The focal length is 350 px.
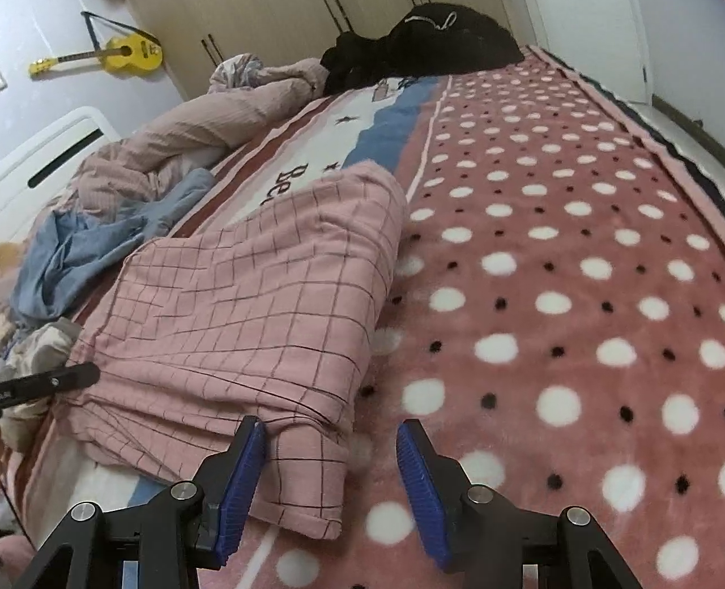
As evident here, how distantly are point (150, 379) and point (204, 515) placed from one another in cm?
13.5

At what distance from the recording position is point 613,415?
0.352 feet

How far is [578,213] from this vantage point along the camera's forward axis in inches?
7.95

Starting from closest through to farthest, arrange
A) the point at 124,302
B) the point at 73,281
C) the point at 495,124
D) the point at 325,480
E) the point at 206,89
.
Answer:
1. the point at 325,480
2. the point at 124,302
3. the point at 495,124
4. the point at 73,281
5. the point at 206,89

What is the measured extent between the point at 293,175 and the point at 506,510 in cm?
46.9

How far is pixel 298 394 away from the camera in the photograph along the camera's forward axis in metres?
0.122

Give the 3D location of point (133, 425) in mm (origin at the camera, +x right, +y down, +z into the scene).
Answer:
(-134, 74, 163)

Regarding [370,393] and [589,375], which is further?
[370,393]

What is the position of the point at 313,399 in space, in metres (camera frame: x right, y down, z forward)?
(-0.017, 0.038, 0.121)

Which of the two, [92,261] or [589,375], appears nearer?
[589,375]

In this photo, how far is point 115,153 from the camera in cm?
70.6

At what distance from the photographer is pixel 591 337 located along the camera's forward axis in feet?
0.450

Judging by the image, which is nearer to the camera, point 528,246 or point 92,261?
point 528,246

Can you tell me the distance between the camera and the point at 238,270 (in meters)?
0.199

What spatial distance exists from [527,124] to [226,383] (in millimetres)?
404

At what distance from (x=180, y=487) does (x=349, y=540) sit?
0.075m

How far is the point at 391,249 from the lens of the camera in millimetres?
175

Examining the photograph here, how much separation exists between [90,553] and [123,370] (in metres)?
0.180

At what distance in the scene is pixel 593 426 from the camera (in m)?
0.108

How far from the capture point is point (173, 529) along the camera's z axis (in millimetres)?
52

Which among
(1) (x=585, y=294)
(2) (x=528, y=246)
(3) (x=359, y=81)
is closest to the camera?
(1) (x=585, y=294)

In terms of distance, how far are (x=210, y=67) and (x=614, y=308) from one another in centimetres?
246.6

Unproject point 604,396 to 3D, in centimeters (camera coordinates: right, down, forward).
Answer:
(10.2, 3.7, 11.5)
